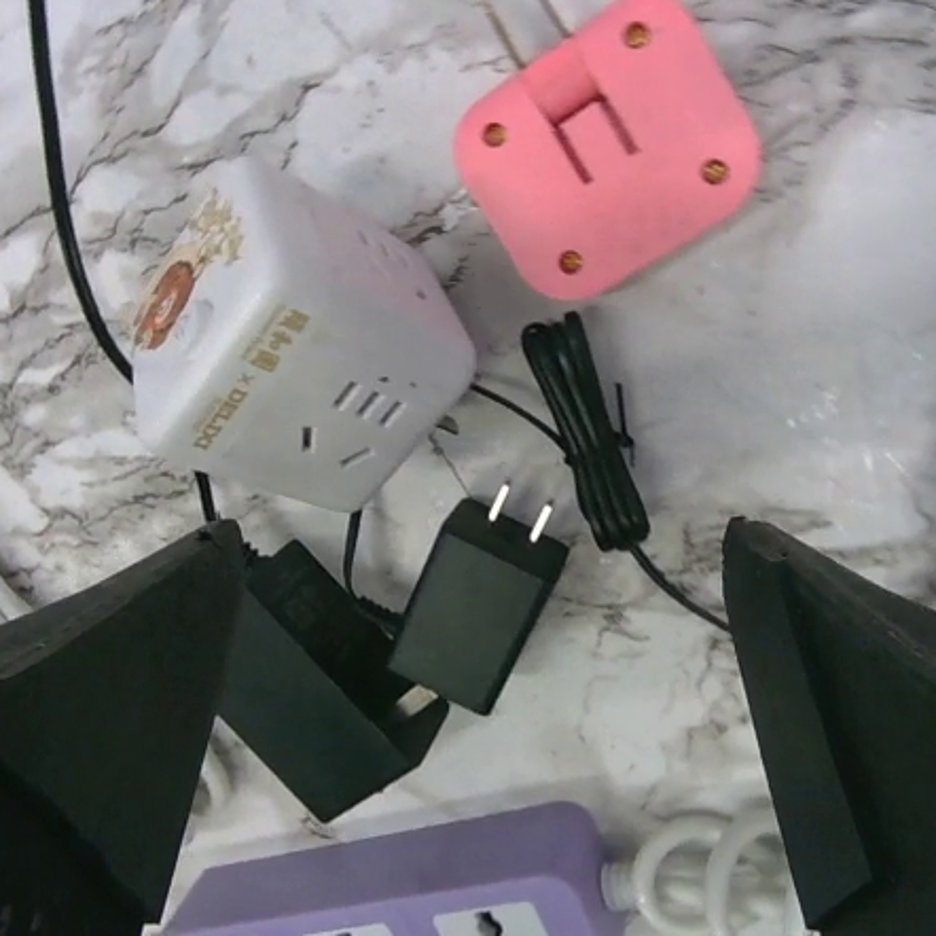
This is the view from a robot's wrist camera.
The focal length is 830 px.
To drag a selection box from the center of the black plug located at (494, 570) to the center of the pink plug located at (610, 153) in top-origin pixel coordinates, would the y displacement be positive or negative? negative
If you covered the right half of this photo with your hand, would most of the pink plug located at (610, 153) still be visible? no
